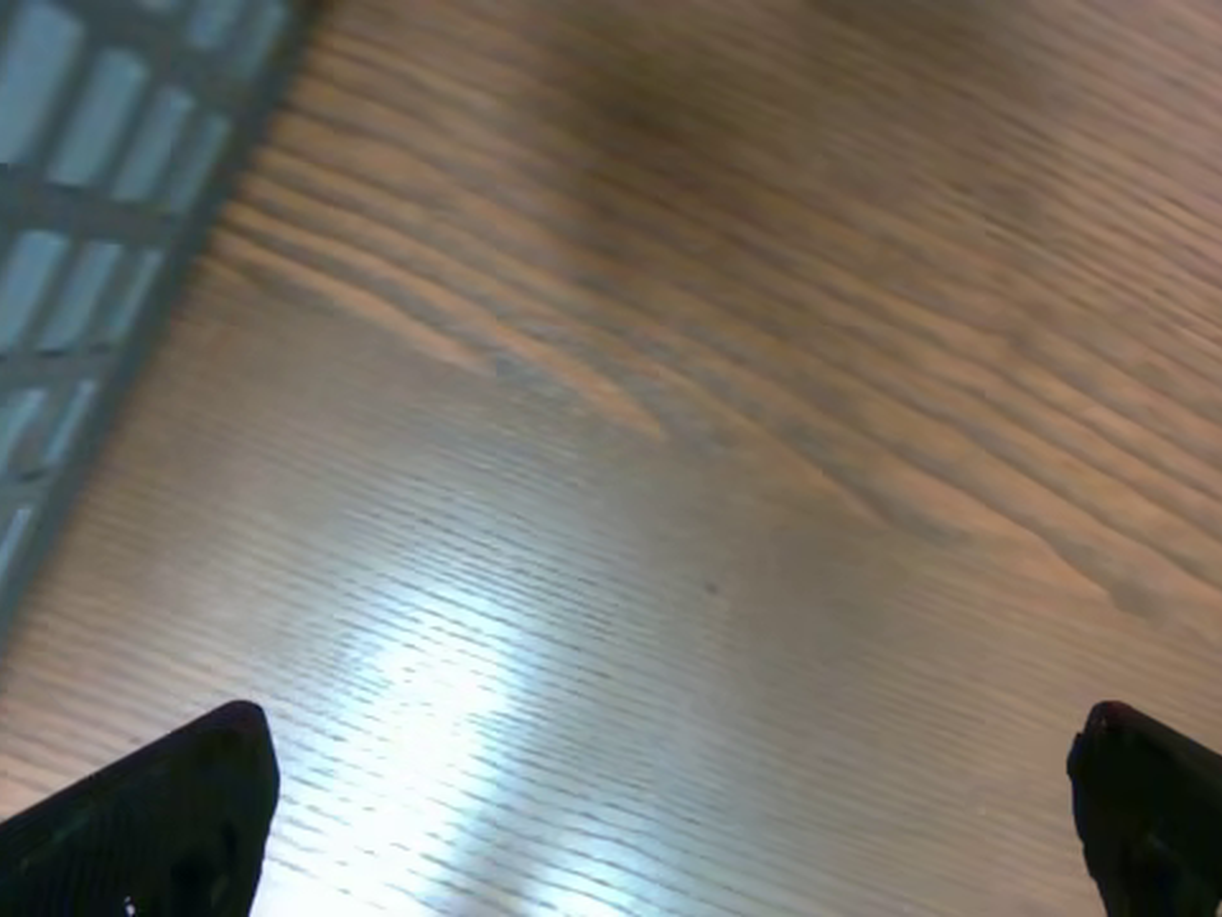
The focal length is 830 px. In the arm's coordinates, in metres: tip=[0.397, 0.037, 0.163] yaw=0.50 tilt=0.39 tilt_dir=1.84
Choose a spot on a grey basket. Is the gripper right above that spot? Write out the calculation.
Grey basket: pixel (57, 115)
Going straight down, the gripper lands at: (611, 520)
Error right in the picture: about -0.102 m
Error up in the picture: about 0.089 m
Picture right, in the arm's axes = (cos(yaw), sin(yaw)) = (cos(0.50), sin(0.50)) = (0.878, 0.479)
Picture up, in the arm's axes = (-sin(yaw), cos(yaw)) = (-0.479, 0.878)
Move = error right * picture right + error up * picture up = -0.102 * (0.878, 0.479) + 0.089 * (-0.479, 0.878) = (-0.132, 0.029) m
New position = tip + move = (0.397, 0.037) + (-0.132, 0.029) = (0.265, 0.066) m
Distance to move = sqrt((-0.132)^2 + 0.029^2) = 0.135 m
Lined up (within 0.02 m)? 0.135 >= 0.02, so no
